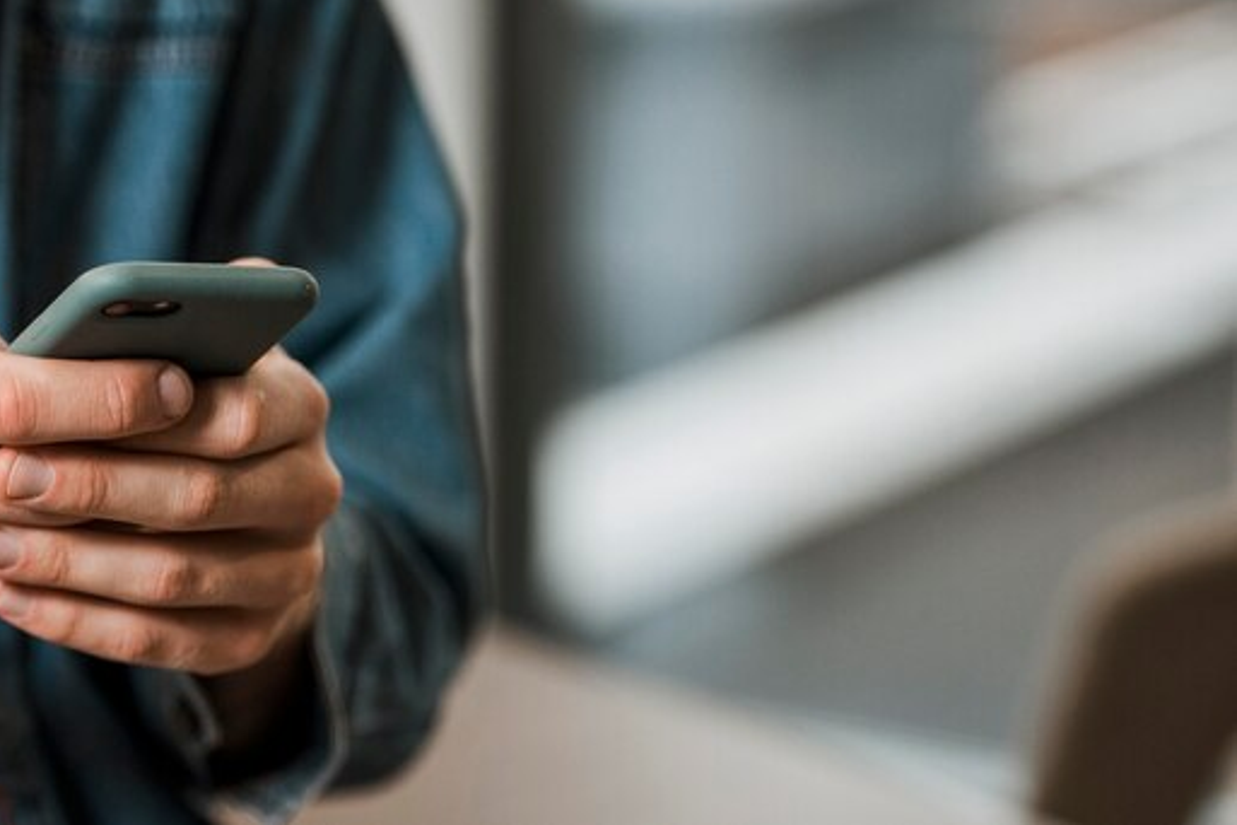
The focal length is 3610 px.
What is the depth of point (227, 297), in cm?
81.7
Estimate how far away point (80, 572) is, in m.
0.876
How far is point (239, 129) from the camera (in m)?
1.129
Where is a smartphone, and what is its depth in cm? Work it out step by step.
Position in the image: (174, 314)
Edge pixels: (13, 341), (314, 305)
Span in the image = √((314 − 13)² + (341 − 305)²) = 303 px
True span ≈ 6.9 cm
Distance = focal length × true span / span in the image = 3610 × 6.9 / 303 = 82.2 cm
